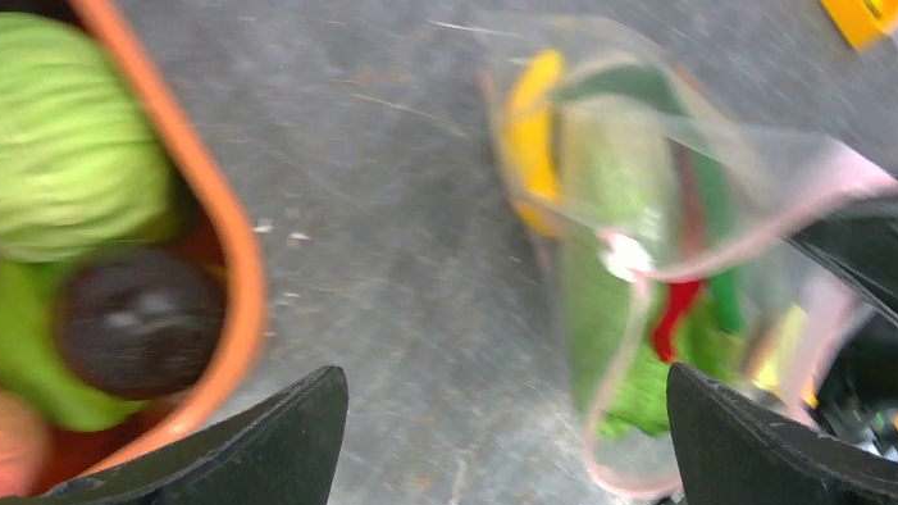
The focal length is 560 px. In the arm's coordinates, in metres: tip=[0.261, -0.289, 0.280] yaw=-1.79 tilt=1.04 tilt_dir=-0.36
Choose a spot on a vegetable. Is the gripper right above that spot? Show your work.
Vegetable: at (26, 368)
Where the gripper would land: (422, 383)
Error right in the picture ≈ -0.177 m
Error up in the picture ≈ 0.006 m
Picture right, in the arm's axes = (cos(yaw), sin(yaw)) = (cos(-1.79), sin(-1.79)) = (-0.217, -0.976)
Picture up, in the arm's axes = (-sin(yaw), cos(yaw)) = (0.976, -0.217)
Move = error right × picture right + error up × picture up = -0.177 × (-0.217, -0.976) + 0.006 × (0.976, -0.217) = (0.044, 0.171) m
New position = tip + move = (0.261, -0.289) + (0.044, 0.171) = (0.305, -0.118) m
Distance to move = √(0.044² + 0.171²) = 0.177 m
Lined up (within 0.02 m)? 0.177 ≥ 0.02, so no
